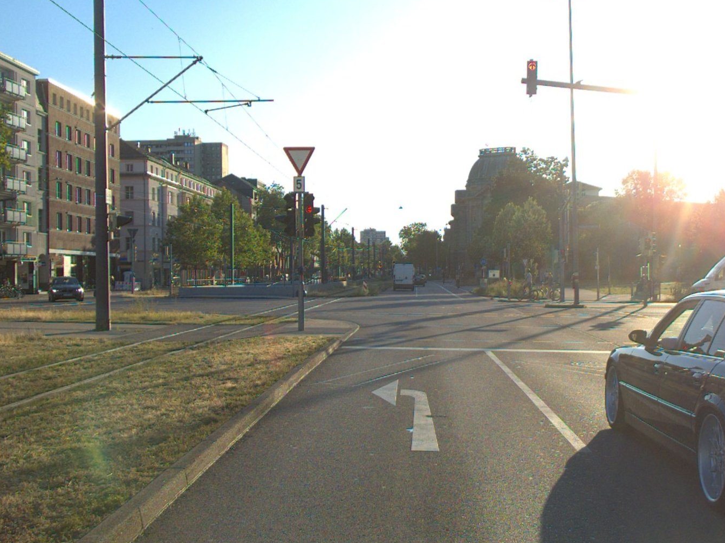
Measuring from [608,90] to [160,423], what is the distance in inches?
673

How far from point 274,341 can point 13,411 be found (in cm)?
883

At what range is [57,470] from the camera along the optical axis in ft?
21.2

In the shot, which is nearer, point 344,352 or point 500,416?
point 500,416

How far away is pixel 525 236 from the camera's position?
68641 mm

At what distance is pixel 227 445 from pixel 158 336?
15.7 m

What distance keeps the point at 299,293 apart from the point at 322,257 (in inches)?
650

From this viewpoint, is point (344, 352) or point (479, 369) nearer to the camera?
point (479, 369)

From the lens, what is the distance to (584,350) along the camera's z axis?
17480 mm

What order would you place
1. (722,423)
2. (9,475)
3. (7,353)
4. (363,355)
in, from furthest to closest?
1. (7,353)
2. (363,355)
3. (9,475)
4. (722,423)

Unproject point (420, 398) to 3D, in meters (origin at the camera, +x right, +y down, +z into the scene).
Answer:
(0.71, 1.48, 10.60)

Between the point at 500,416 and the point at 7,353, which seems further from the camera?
the point at 7,353

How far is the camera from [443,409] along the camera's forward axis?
9.67m

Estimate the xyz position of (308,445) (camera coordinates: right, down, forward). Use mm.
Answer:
(-464, 1453, 7671)

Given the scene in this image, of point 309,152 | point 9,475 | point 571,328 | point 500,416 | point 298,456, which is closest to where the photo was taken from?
point 9,475

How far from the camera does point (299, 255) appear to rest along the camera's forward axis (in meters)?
57.0

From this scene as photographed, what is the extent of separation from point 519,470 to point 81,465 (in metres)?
3.29

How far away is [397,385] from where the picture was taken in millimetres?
11654

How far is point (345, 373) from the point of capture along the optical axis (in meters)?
13.2

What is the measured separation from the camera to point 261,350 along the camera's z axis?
16335 mm

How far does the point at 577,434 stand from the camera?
26.9 ft

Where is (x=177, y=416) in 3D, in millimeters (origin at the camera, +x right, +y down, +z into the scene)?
(-1815, 1365, 8715)

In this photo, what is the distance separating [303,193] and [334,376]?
11.0 meters
